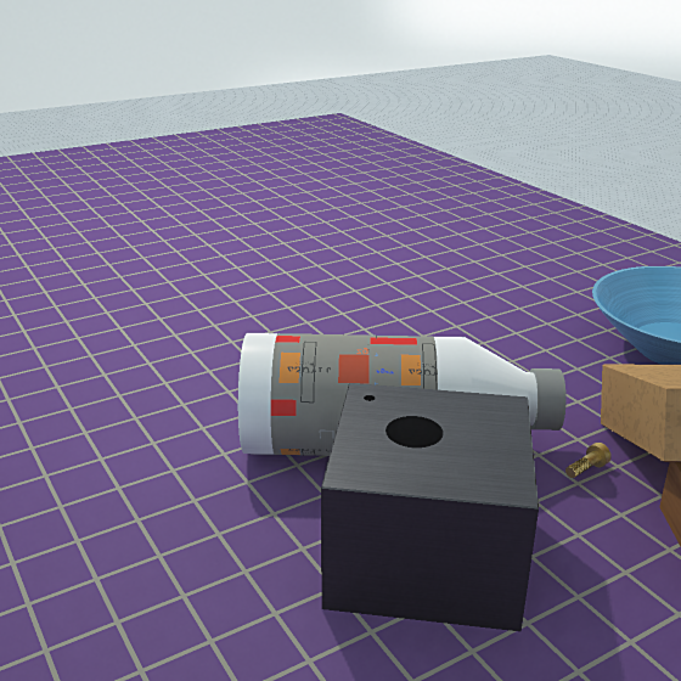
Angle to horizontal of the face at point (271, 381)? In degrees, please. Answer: 48 degrees
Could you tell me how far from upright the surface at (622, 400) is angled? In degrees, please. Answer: 0 degrees
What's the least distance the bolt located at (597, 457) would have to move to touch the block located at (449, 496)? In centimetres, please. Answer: 3.5 cm
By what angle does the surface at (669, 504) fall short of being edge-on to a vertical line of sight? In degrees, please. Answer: 0 degrees
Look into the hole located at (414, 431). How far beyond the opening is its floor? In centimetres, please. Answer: 1.1 cm
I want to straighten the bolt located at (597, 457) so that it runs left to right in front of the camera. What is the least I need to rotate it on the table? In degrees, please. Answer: 40 degrees
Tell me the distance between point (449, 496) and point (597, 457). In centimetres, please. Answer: 14.0 cm
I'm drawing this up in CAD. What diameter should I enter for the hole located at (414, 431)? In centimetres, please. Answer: 2.3 cm
